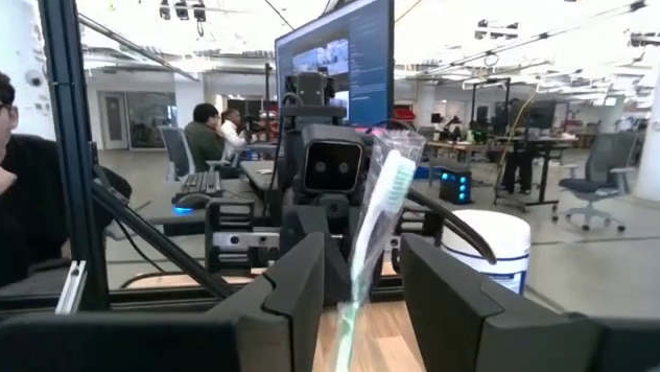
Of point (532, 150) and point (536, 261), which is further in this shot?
point (532, 150)

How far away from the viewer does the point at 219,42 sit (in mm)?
5045

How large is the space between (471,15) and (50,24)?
18.676ft

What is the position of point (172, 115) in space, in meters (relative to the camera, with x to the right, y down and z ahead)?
(-2.377, -1.066, 5.127)

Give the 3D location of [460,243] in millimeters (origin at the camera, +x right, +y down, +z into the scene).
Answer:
(159, 71, 415)

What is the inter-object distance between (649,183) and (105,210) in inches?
257.07

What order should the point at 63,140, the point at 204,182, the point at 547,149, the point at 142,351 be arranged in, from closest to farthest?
1. the point at 142,351
2. the point at 63,140
3. the point at 204,182
4. the point at 547,149

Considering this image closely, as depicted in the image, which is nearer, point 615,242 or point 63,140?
point 63,140

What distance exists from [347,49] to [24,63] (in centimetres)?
394.1

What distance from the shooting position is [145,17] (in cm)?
475.0

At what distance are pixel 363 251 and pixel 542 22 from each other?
620.2 centimetres

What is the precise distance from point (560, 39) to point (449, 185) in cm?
270.9

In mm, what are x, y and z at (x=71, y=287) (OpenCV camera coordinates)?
(-397, 156, 516)

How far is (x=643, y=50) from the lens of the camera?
4.773 metres

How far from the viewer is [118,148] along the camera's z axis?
5032 millimetres

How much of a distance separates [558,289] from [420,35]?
398.6 centimetres

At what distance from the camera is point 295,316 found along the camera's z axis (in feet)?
0.203

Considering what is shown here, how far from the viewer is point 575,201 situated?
15.081 ft

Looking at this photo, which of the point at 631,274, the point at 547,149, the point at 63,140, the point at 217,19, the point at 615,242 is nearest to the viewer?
the point at 63,140

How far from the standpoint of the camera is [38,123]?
11.221 ft

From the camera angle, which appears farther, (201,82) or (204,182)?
(201,82)

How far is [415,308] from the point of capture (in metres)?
0.090

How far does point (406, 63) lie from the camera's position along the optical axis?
5200 mm
